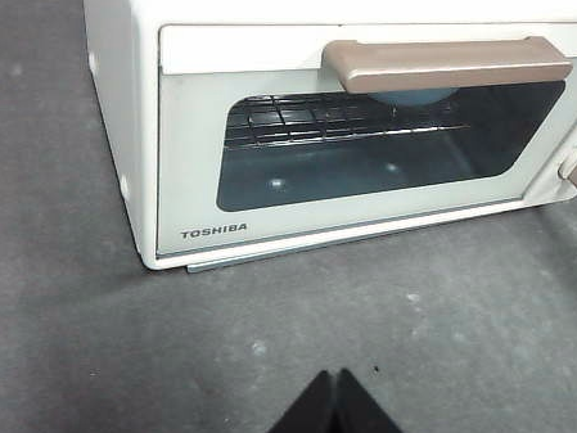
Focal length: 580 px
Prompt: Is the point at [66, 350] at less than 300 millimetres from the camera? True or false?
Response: False

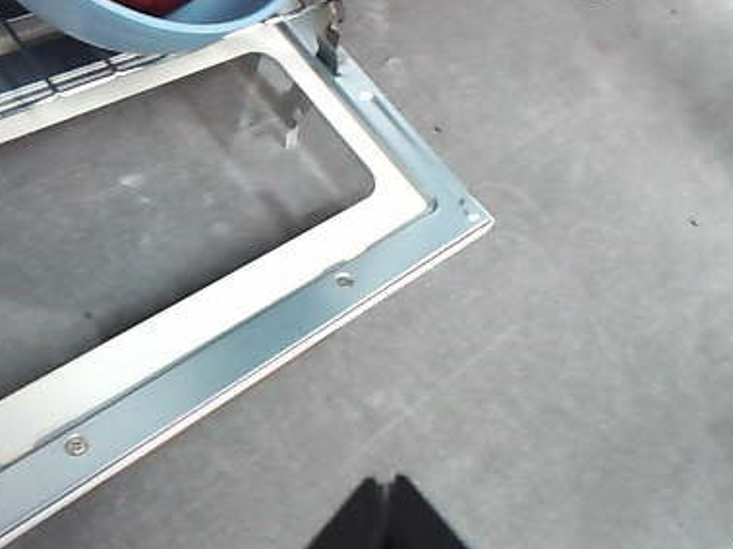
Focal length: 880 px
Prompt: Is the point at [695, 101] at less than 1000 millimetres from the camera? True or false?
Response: True

